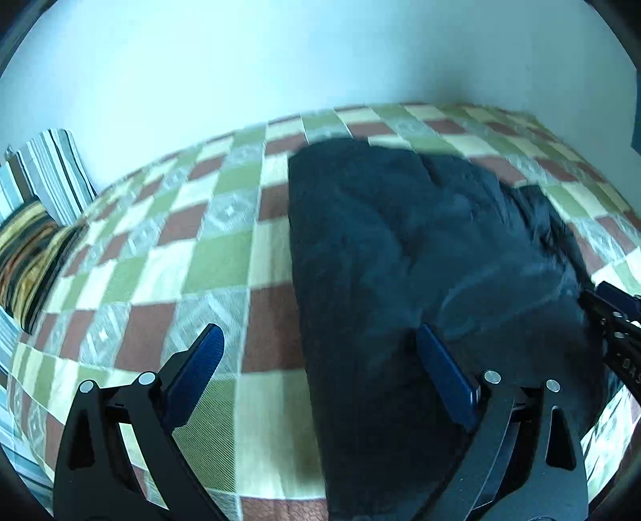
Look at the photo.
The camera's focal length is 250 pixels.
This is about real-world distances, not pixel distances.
The point at <471, 107> lies at a distance from the point at <441, 432> of about 35.6 inches.
A string stretched from the point at <335, 62> to the point at <136, 355> would measure 32.5 inches.
The z-distance from the camera to the point at <335, 62> is 22.2 inches.
In this image, the depth of the point at <136, 355> is roughly 8.5 inches.
The depth of the point at <441, 432> is 3.3 inches.
